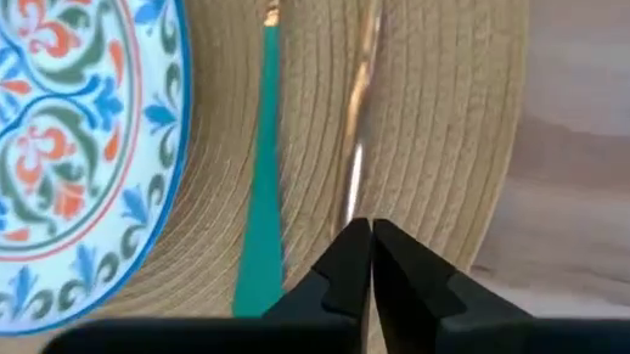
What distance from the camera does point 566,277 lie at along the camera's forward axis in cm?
11.3

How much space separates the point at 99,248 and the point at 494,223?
140mm

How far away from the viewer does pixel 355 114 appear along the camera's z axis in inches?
4.85

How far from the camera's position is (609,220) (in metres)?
0.107

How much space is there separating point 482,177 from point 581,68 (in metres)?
0.040

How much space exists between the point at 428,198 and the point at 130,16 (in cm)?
11.7

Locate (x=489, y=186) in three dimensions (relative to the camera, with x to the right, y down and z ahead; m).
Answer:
(0.052, 0.003, 0.114)

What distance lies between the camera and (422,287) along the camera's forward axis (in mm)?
65

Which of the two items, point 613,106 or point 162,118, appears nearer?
point 613,106

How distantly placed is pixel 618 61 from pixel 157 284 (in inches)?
6.66

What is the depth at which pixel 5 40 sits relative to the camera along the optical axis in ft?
0.520

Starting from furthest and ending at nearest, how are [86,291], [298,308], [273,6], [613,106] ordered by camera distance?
1. [86,291]
2. [273,6]
3. [613,106]
4. [298,308]

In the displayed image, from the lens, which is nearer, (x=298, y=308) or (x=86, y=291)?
(x=298, y=308)

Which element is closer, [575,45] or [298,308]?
[298,308]

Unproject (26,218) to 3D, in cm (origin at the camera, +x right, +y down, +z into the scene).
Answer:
(-11.6, 1.7, 16.7)

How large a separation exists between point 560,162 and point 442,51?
0.153ft

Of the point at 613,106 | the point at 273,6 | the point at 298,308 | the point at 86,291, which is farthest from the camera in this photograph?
the point at 86,291

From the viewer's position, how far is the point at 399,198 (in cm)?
12.3

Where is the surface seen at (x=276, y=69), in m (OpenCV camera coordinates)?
(-0.012, -0.035, 0.128)

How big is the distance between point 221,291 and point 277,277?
2.4cm

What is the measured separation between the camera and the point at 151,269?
0.156 meters

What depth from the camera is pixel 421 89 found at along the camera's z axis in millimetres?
117

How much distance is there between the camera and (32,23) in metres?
0.153
